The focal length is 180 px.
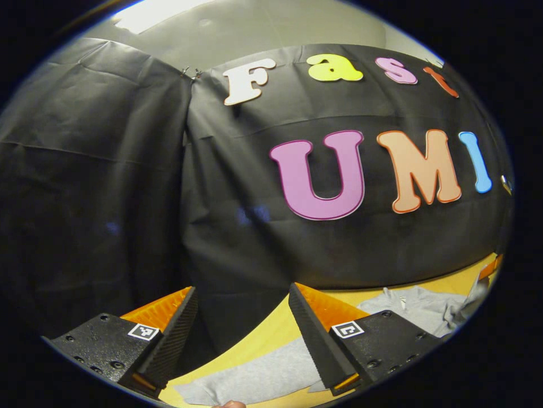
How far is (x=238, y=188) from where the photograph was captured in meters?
0.680

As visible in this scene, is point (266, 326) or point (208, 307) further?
point (208, 307)

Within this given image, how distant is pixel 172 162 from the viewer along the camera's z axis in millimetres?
606

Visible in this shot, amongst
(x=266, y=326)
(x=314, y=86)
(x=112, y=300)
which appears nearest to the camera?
(x=112, y=300)

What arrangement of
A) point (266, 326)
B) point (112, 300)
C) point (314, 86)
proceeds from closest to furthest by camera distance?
point (112, 300) < point (266, 326) < point (314, 86)

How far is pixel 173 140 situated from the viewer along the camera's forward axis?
60.9cm

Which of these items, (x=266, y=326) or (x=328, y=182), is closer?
(x=266, y=326)

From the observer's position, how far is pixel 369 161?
53.7 centimetres

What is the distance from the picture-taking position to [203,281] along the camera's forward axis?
2.086 feet

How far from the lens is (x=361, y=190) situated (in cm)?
54.4

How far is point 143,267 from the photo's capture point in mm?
413

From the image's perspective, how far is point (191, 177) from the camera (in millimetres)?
670

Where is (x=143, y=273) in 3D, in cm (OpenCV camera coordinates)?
(-37.5, 24.2, 40.4)

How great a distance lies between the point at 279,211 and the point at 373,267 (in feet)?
1.403

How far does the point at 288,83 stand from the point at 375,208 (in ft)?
2.152

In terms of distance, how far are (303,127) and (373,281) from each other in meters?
0.691

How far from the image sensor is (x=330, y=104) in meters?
0.566

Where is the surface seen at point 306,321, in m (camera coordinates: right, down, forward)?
(0.027, 0.085, 0.092)

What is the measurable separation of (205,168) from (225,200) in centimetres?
17.4

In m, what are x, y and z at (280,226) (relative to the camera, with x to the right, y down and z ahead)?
(0.035, 0.090, 0.644)

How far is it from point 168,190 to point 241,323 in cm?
70.0

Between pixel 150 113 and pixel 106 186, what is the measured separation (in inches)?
14.48
